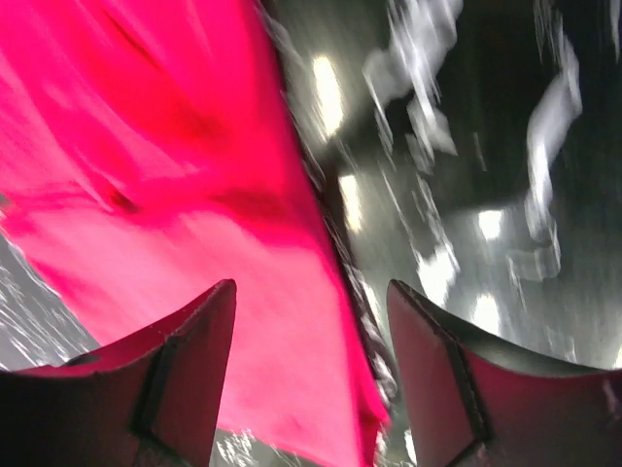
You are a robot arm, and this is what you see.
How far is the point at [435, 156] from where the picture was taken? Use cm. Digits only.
13.8

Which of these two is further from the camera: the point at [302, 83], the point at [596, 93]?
point at [302, 83]

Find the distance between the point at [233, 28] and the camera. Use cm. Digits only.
13.0

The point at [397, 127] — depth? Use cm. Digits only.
13.6

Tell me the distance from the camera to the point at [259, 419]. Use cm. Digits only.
26.8

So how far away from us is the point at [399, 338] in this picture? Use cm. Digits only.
12.9

